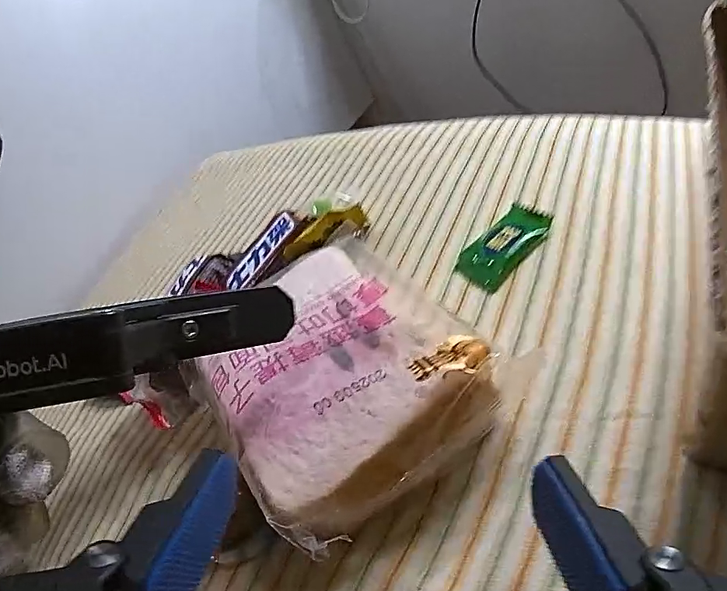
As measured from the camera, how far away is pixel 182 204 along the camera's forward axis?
417mm

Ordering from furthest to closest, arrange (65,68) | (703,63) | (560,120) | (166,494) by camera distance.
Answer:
1. (703,63)
2. (65,68)
3. (560,120)
4. (166,494)

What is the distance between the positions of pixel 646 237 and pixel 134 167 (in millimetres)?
437

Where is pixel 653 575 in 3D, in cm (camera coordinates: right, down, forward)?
(5.0, 4.7, 6.1)

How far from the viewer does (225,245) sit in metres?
0.328

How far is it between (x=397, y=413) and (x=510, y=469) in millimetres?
48

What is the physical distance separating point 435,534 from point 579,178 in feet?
0.616

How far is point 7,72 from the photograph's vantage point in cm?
29.7

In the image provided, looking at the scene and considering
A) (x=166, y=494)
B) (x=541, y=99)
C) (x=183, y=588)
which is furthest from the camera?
(x=541, y=99)

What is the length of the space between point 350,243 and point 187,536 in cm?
19.0

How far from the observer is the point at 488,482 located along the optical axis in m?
0.152

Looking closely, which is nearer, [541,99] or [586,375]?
[586,375]

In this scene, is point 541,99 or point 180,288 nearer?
point 180,288

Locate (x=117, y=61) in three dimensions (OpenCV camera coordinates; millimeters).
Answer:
(-240, -234, 386)

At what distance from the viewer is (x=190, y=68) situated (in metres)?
0.454

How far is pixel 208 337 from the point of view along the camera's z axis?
14.1 cm

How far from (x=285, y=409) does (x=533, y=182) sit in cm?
17.5

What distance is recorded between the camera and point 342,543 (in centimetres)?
15.7

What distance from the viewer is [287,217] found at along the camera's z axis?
10.65 inches

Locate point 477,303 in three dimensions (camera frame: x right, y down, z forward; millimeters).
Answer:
(50, 3, 205)

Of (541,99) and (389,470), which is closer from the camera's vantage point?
(389,470)

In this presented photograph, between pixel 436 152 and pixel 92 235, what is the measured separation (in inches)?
12.57

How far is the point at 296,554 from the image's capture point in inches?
6.34
